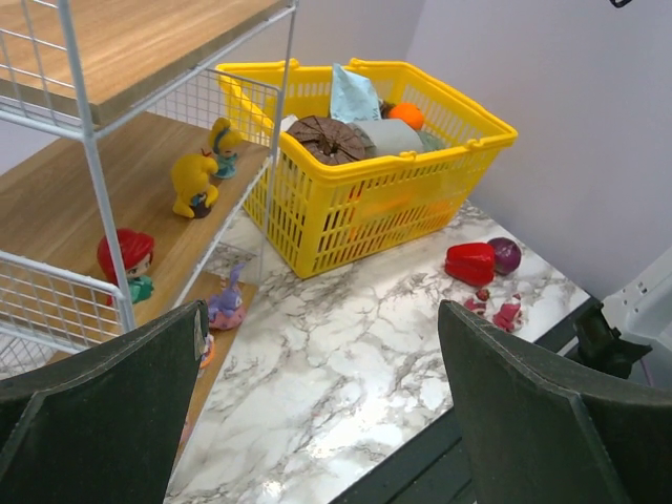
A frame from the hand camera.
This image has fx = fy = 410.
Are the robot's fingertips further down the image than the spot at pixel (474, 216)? yes
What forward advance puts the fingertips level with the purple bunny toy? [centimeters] 21.2
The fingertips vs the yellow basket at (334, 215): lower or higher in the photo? lower
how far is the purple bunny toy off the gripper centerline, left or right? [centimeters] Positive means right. -14.1
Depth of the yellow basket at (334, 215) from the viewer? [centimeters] 58.3
